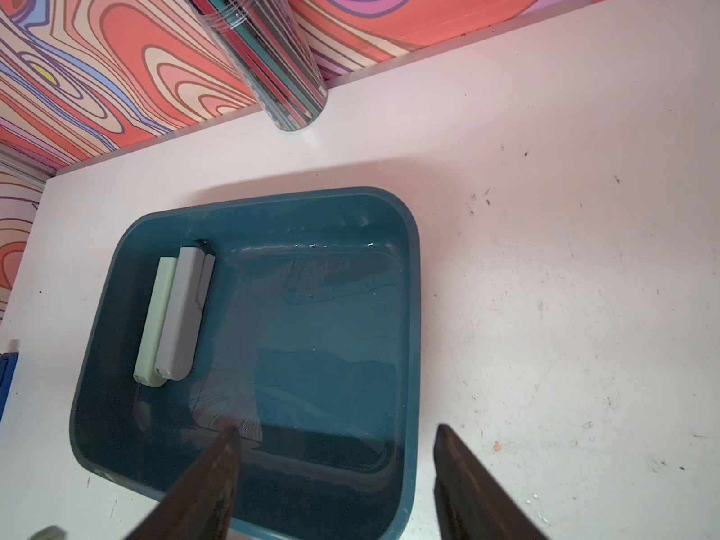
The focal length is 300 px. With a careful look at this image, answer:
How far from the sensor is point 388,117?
358 millimetres

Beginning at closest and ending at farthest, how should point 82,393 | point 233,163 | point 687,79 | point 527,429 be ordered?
1. point 527,429
2. point 687,79
3. point 82,393
4. point 233,163

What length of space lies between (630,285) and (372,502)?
0.837 feet

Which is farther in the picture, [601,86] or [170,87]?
[170,87]

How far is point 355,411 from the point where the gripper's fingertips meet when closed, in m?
0.20

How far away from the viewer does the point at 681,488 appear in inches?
8.19

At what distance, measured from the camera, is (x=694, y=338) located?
0.744 feet

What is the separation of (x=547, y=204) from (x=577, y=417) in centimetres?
16.3

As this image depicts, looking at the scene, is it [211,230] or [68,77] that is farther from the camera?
[68,77]

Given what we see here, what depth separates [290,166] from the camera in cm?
38.4

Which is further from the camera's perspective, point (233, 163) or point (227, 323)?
point (233, 163)

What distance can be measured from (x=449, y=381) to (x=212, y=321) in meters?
0.27

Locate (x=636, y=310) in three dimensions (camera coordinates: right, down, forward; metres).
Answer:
(0.206, 0.028, 0.240)

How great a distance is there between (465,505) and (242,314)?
31.3cm

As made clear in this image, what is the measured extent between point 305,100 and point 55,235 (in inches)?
20.62

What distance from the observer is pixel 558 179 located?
11.15 inches

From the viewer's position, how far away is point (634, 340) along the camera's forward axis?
0.772 ft

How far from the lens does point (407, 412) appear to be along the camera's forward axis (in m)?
0.21

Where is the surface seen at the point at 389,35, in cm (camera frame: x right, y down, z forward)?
(3.5, -26.5, 37.0)

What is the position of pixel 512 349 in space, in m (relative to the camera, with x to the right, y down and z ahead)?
(0.124, 0.061, 0.256)

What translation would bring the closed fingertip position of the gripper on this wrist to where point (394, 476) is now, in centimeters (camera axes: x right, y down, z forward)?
(3.3, 10.8, 15.6)

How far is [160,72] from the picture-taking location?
0.41m

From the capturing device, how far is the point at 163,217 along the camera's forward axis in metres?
0.34

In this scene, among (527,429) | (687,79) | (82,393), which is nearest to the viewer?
(527,429)

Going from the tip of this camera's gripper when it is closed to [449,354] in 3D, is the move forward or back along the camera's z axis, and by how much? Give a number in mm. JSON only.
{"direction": "forward", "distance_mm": 174}

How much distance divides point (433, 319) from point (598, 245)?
14.3 cm

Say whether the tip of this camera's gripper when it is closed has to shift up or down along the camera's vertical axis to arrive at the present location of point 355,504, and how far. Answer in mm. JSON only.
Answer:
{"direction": "down", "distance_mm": 123}
